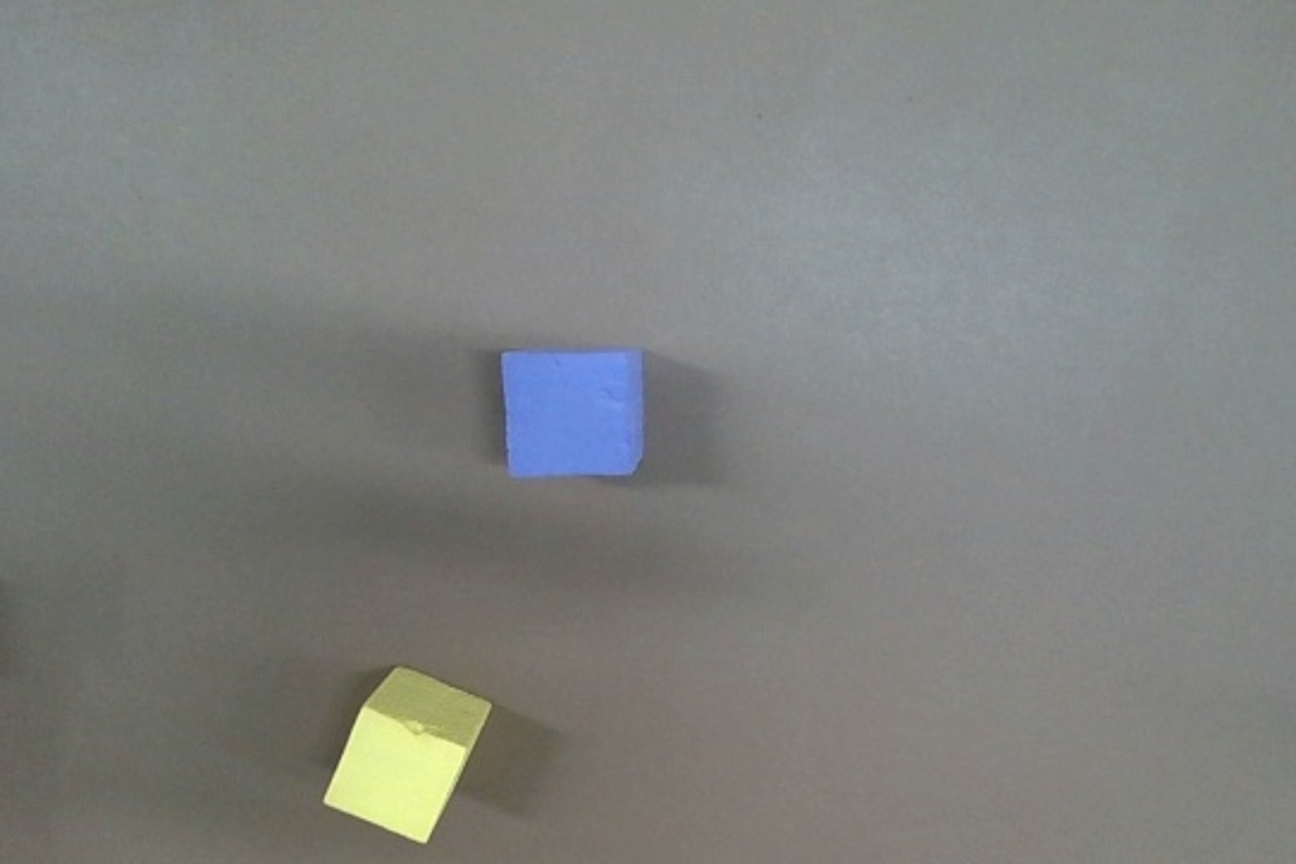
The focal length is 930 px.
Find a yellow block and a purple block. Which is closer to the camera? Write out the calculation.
Yellow block: pixel (418, 724), depth ≈ 48.4 cm
Purple block: pixel (574, 402), depth ≈ 43.5 cm
Comparison: 43.5 < 48.4
Closer: purple block
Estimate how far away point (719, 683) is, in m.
0.531
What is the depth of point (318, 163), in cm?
46.4
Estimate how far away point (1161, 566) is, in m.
0.510
